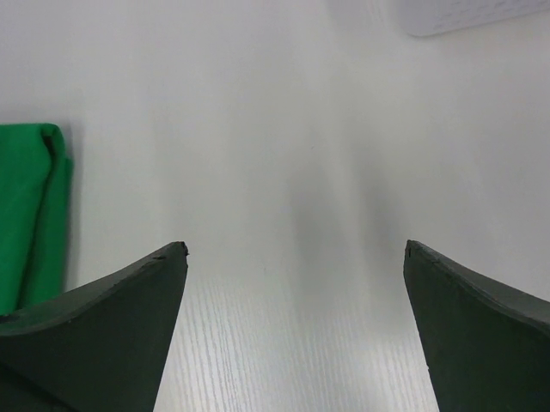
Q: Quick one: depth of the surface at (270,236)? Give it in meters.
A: 0.250 m
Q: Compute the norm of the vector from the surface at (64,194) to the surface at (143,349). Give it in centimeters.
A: 20.5 cm
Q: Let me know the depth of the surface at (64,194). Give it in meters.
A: 0.274 m
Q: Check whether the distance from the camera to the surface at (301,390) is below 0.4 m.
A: yep
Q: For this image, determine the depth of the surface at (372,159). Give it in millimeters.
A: 246 mm
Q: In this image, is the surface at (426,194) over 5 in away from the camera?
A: yep
